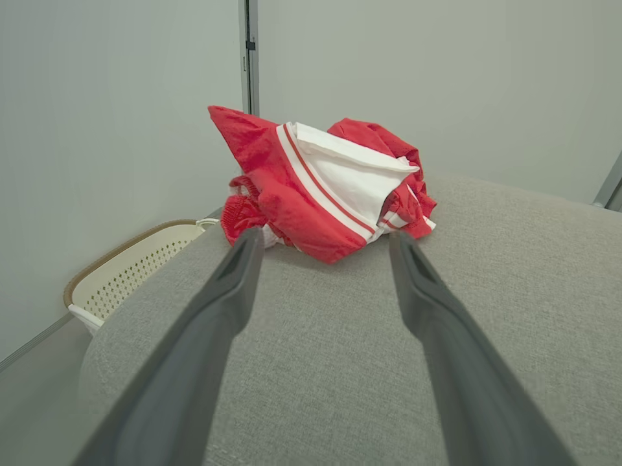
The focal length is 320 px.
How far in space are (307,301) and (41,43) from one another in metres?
0.511

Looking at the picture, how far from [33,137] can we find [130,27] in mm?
245

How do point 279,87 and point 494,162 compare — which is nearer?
point 494,162

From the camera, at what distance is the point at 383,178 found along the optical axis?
0.953ft

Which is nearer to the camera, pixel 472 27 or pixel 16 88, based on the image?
pixel 16 88

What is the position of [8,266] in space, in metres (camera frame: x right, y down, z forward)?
(-0.456, 0.052, 0.470)

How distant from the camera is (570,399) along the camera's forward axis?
207 mm

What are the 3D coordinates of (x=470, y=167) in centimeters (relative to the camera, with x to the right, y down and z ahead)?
(42.6, -17.6, 82.7)

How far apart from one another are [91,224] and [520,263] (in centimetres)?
66.4

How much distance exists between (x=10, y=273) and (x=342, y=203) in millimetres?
529

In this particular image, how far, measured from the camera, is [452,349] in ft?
0.219

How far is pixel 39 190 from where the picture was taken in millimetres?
476

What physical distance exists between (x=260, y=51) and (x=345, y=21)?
263mm

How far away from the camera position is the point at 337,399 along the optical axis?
0.693 feet

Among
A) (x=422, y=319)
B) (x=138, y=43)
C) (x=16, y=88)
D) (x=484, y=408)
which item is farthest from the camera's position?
(x=138, y=43)

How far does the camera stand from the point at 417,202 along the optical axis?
1.089 ft

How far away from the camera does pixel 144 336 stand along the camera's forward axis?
251 mm

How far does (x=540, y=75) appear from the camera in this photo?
0.671m

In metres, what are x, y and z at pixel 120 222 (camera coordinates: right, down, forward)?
(-0.376, -0.022, 0.628)

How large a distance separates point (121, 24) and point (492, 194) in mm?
644

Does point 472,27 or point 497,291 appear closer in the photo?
point 497,291

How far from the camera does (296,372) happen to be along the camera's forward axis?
0.224 m

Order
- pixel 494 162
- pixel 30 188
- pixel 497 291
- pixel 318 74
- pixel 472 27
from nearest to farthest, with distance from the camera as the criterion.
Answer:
pixel 497 291, pixel 30 188, pixel 472 27, pixel 494 162, pixel 318 74
